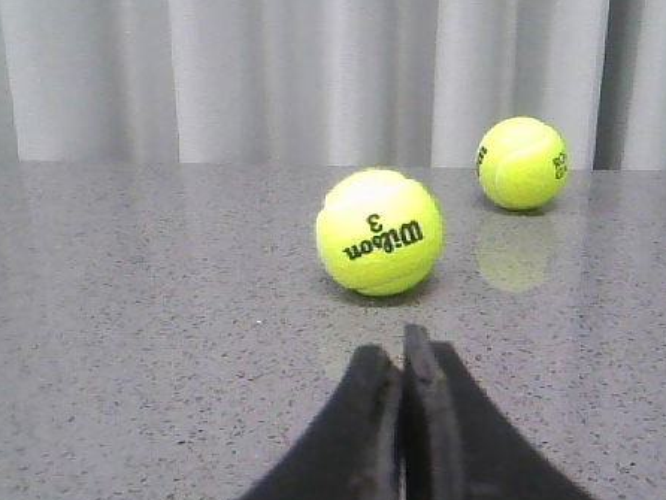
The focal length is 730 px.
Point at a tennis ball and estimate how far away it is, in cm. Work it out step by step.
Location: (380, 233)
Opposite edges: (315, 232), (442, 232)
Size in the image = 442 - 315 = 127 px
Real size ~ 6.6 cm
Distance = focal length * real size / size in the image = 730 * 6.6 / 127 = 37.9 cm
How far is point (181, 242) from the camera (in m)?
0.473
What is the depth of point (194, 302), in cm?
38.9
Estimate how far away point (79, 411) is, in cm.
29.2
